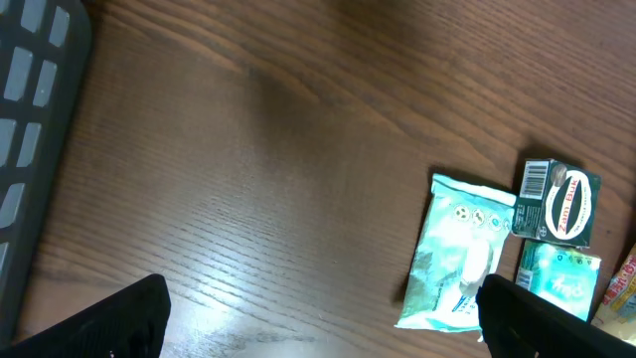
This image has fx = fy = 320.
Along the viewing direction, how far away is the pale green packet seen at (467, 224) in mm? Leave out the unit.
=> 245
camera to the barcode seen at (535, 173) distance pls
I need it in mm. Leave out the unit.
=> 260
